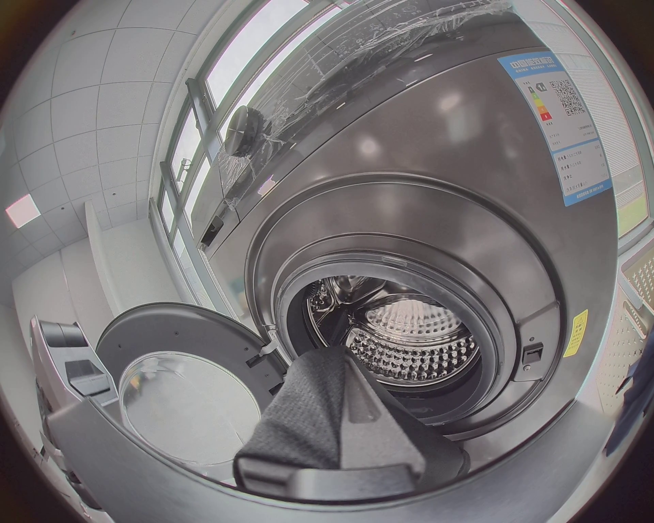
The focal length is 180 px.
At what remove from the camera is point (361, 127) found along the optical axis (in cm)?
11.2

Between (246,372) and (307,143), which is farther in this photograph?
(246,372)

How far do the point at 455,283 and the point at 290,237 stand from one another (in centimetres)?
17.4

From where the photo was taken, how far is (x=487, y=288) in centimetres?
11.5

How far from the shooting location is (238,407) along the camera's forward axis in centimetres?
24.0

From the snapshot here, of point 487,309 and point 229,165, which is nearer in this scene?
point 487,309

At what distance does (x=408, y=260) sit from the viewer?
142 millimetres

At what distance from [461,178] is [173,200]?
3.26 m

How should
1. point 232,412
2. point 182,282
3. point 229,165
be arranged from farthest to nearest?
1. point 182,282
2. point 232,412
3. point 229,165

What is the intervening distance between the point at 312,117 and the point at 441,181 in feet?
0.37

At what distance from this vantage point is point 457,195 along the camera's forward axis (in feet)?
0.33

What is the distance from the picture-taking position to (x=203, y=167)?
1.50 metres

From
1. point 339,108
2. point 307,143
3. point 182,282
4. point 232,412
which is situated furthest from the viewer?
point 182,282

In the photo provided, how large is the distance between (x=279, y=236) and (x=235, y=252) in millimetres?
109

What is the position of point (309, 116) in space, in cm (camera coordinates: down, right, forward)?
(-12.1, -1.5, 12.2)

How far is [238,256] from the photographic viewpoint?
0.27 m

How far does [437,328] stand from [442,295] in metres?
0.40

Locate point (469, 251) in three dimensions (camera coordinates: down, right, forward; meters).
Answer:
(-0.007, 0.109, 0.113)

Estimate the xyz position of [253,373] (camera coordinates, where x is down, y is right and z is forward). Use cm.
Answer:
(21.0, -13.8, 28.2)

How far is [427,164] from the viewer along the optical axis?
0.337 feet

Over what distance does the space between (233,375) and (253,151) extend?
0.36 meters

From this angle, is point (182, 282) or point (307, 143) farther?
point (182, 282)

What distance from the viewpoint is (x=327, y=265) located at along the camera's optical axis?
183 millimetres
